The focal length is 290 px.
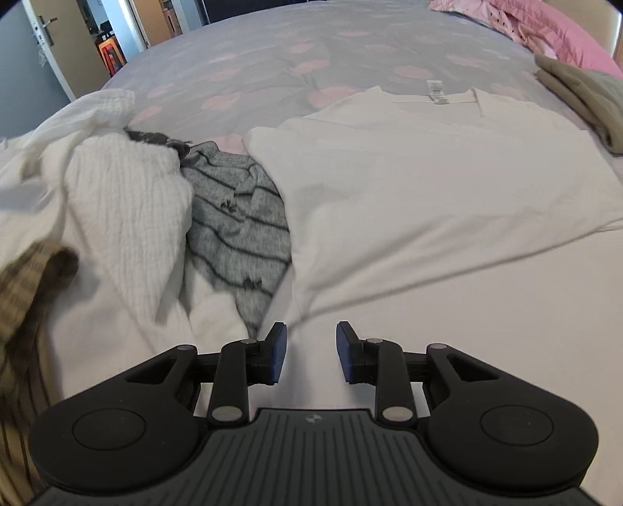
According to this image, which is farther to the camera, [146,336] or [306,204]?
[306,204]

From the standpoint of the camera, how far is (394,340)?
18.8 cm

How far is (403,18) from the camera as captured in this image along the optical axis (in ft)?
2.142

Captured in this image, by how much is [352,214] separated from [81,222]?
21.2 cm

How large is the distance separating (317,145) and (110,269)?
0.745ft

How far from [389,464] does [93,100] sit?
13.07 inches

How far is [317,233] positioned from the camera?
0.759 ft

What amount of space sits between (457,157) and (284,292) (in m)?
0.230

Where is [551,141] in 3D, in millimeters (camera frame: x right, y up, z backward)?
(341, 170, -287)

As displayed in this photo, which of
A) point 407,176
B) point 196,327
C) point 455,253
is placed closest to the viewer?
point 196,327

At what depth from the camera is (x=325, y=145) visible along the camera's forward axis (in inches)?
11.40

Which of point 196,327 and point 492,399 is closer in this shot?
point 492,399

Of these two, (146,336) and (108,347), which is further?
(146,336)

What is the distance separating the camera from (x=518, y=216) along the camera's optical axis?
22.5cm

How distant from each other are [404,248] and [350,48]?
51.5 cm

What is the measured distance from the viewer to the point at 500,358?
0.558 ft

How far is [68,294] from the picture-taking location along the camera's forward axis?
0.408ft

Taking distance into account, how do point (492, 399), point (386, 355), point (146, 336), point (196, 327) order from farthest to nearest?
point (196, 327) → point (146, 336) → point (386, 355) → point (492, 399)

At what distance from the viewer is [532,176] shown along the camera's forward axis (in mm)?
254

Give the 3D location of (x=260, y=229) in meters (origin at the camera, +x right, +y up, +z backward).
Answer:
(-0.042, 0.025, -0.231)

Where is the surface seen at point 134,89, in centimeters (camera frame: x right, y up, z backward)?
(-48.6, 46.5, -58.1)

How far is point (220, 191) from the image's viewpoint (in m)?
0.262

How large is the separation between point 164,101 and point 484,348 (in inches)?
25.33
